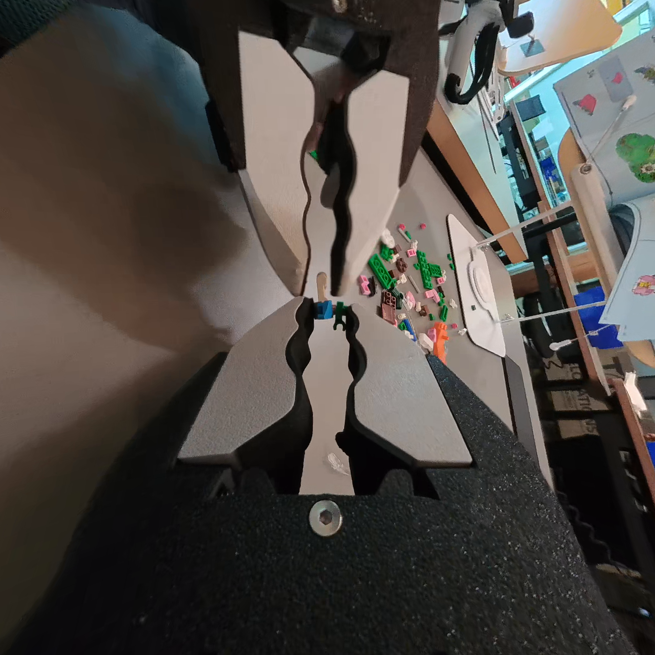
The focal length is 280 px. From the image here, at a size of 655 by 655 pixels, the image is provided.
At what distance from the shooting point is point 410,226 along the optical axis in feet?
1.132

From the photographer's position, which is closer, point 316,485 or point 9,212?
point 9,212

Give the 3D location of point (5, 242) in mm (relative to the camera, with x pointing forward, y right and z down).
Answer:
(99, -114, -30)

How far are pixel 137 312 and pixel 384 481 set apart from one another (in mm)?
120

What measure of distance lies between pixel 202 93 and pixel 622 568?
6.125 feet

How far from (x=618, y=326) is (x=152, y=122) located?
48.0 centimetres

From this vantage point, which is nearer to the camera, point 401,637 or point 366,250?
point 401,637

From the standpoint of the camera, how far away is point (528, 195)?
1975mm

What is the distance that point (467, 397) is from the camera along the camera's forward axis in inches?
3.08

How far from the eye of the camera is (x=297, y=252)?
0.383ft

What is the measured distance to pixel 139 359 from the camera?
4.63 inches

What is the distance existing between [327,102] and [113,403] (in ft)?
0.513

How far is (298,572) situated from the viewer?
43mm

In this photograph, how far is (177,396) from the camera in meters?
0.078

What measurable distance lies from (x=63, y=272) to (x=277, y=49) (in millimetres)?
114

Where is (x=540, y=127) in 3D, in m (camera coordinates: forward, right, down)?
(3.883, 3.001, -2.813)

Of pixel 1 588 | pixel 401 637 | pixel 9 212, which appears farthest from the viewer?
pixel 9 212

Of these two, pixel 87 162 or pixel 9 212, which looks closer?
pixel 9 212

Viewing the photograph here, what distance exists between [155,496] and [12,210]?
0.394 feet

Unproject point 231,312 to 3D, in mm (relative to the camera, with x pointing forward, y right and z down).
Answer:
(151, -52, -8)

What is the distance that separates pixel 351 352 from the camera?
0.340 ft

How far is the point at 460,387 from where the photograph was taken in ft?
0.267

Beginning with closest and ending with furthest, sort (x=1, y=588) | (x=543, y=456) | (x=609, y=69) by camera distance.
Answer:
(x=1, y=588) < (x=609, y=69) < (x=543, y=456)
